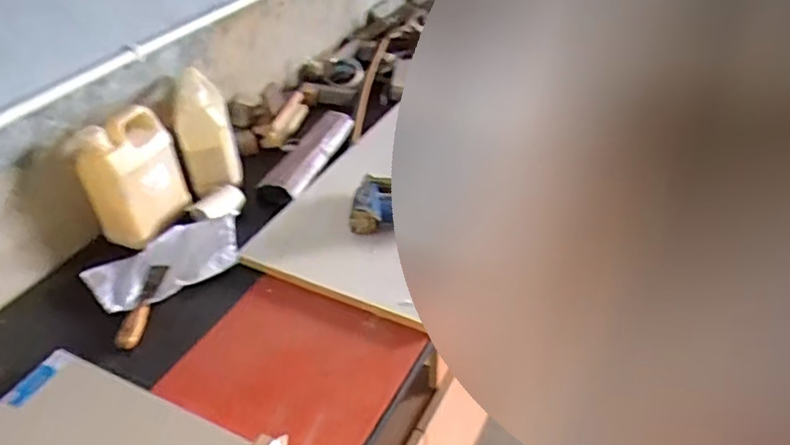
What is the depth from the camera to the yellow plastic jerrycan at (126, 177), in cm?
102.8
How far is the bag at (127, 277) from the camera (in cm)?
98.5
